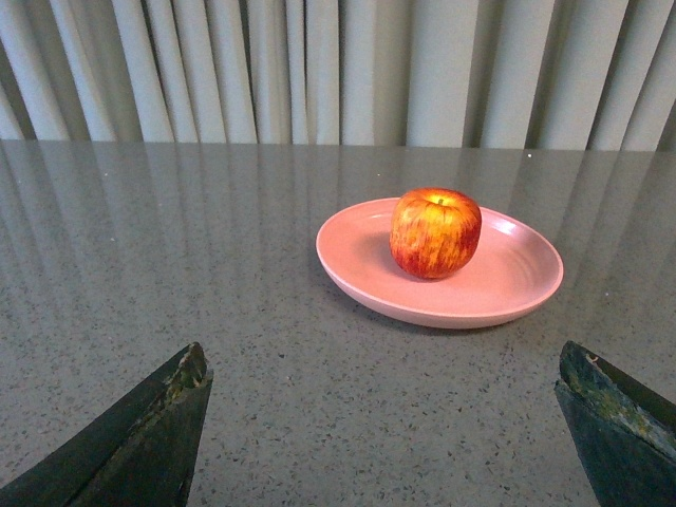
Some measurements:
The span of the apple from edge to edge is 6.7 centimetres.
The z-distance from the camera to the plate is 34.8 centimetres.
